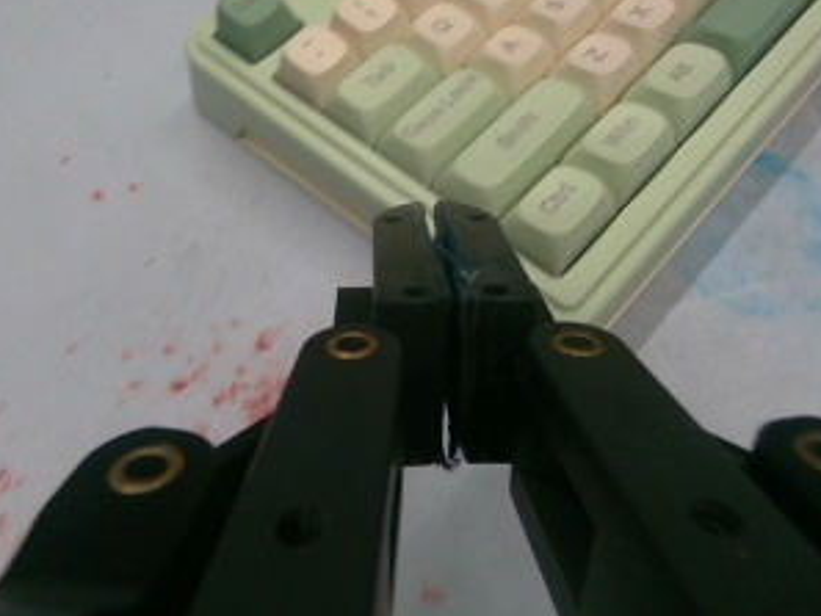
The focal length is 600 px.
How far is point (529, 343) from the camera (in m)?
0.079
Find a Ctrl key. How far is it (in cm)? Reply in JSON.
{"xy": [568, 208], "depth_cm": 12.8}
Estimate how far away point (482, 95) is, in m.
0.145
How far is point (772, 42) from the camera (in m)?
0.150
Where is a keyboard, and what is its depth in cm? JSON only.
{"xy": [562, 92], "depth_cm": 14.1}
